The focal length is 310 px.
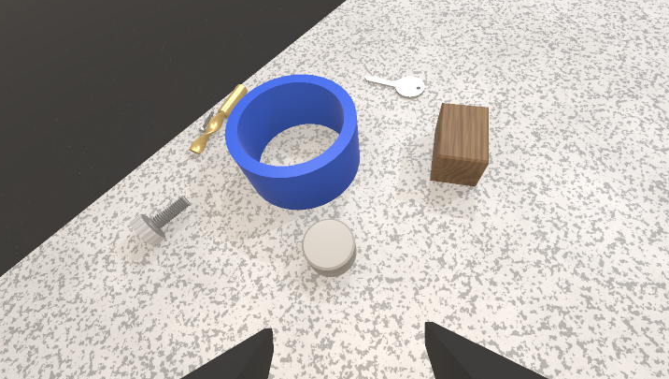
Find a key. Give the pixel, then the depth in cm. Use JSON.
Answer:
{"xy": [402, 85], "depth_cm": 28.0}

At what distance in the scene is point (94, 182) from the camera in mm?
1217

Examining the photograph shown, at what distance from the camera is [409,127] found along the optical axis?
0.260m

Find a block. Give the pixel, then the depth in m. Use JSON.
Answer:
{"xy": [461, 144], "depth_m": 0.205}

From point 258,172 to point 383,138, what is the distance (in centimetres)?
11.4

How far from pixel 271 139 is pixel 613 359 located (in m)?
0.271

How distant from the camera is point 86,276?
0.230 m

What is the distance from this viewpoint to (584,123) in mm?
241

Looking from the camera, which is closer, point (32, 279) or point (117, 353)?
point (117, 353)

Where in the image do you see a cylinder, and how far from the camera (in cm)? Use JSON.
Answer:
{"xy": [329, 247], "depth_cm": 19.6}

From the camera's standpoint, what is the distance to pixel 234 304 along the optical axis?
20.7cm

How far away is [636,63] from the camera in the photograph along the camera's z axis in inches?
10.40

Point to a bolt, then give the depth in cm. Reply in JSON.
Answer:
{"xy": [154, 225], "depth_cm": 22.6}

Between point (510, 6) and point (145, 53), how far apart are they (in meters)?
1.787

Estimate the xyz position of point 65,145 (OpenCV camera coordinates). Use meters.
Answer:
(-1.139, -0.190, 1.332)

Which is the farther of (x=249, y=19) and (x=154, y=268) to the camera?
(x=249, y=19)

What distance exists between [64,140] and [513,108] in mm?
1709

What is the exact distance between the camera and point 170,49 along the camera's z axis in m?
1.582

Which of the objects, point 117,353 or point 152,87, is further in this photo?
point 152,87

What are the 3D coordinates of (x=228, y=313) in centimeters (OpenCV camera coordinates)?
(-6.9, 8.0, 20.5)

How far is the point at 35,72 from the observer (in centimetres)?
161.5
